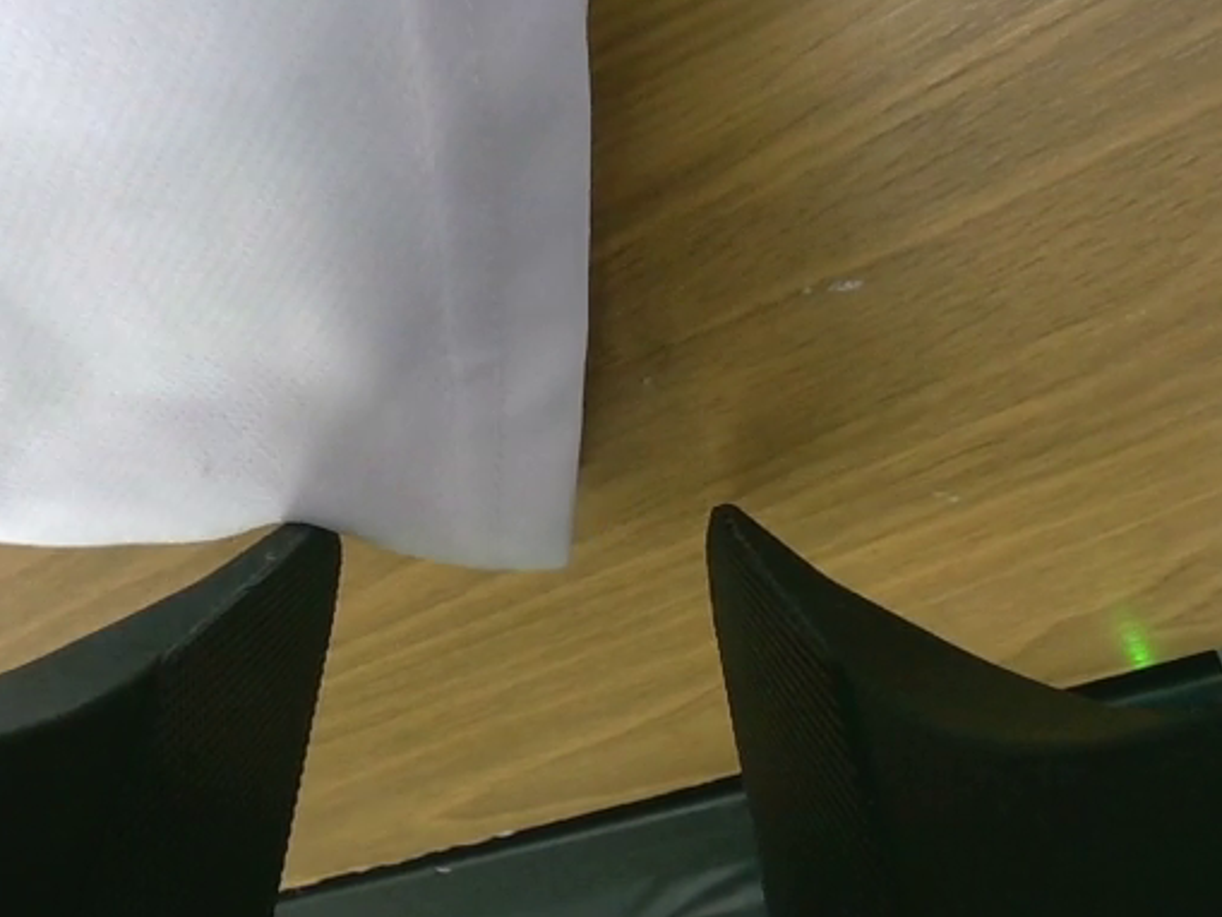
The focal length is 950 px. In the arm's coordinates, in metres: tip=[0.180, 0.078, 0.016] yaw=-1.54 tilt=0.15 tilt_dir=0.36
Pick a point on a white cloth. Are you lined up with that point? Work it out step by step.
White cloth: pixel (183, 126)
Spot straight below the gripper: (521, 496)
Error right in the picture ≈ -0.037 m
Error up in the picture ≈ 0.065 m
Picture right, in the arm's axes = (cos(yaw), sin(yaw)) = (cos(-1.54), sin(-1.54)) = (0.031, -1.000)
Picture up, in the arm's axes = (-sin(yaw), cos(yaw)) = (1.000, 0.031)
Move = error right × picture right + error up × picture up = -0.037 × (0.031, -1.000) + 0.065 × (1.000, 0.031) = (0.064, 0.039) m
Target = tip + move = (0.180, 0.078) + (0.064, 0.039) = (0.244, 0.117) m
Length of the move = √(0.064² + 0.039²) = 0.075 m
Lined up (within 0.02 m)? 0.075 ≥ 0.02, so no
